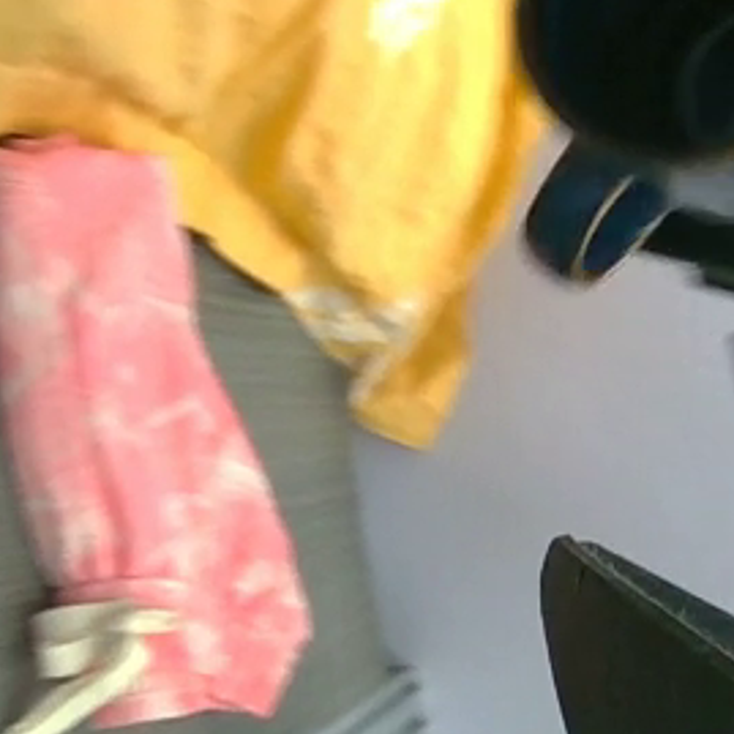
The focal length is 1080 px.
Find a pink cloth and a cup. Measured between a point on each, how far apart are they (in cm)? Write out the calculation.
Pink cloth: at (140, 478), depth ≈ 47.6 cm
Cup: at (724, 25), depth ≈ 21.2 cm
Difference across the image ≈ 17.7 cm
Depth difference = 47.6 - 21.2 = 26.4 cm
Straight-line distance = sqrt(difference across the image^2 + depth difference^2) = sqrt(17.7^2 + 26.4^2) = 31.8 cm
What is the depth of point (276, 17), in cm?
56.0
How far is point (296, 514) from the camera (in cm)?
74.1
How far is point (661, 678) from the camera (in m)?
0.11
